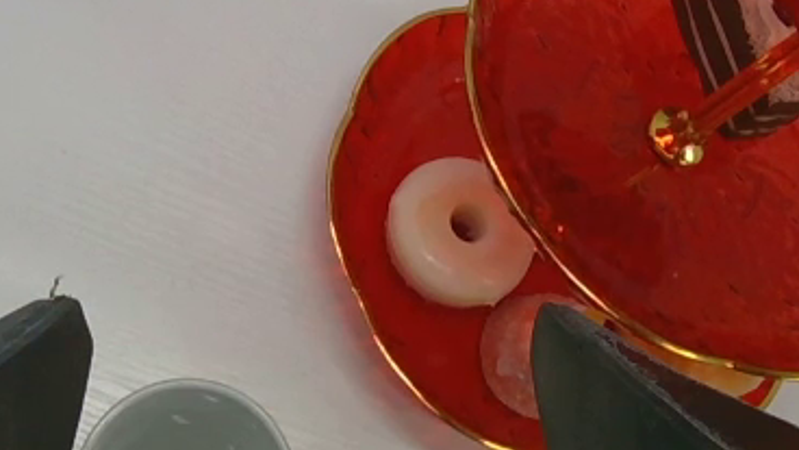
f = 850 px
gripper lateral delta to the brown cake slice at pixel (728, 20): Right by 5.6 inches.
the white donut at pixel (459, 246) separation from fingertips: 9.0 inches.
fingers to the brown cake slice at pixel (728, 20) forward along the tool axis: 6.6 inches.
